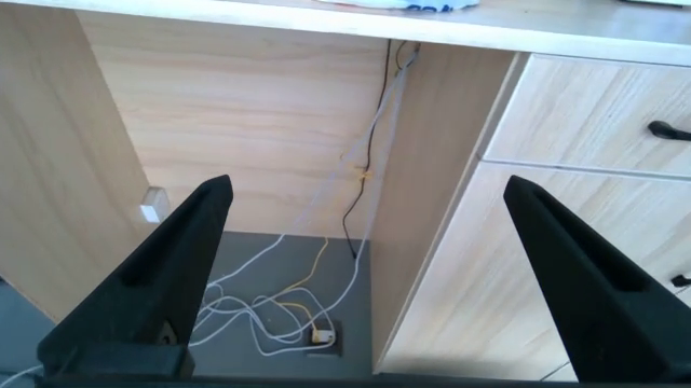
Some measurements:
1. Estimate how far from the lens point column 394, row 81 is. Answer in centimeters. Round it.
76 cm
2. What's the camera depth reading for point column 49, row 292? Answer in centimeters. Round it.
69 cm
3. How far off is point column 515, row 46 from whoever took this picture? Answer in centimeters. Round it.
30 cm
4. Point column 257, row 234 or point column 433, row 45: which one is farther away from the camera?
point column 257, row 234
5. what depth is point column 227, row 44 at
Answer in centimeters. Round it.
72 cm
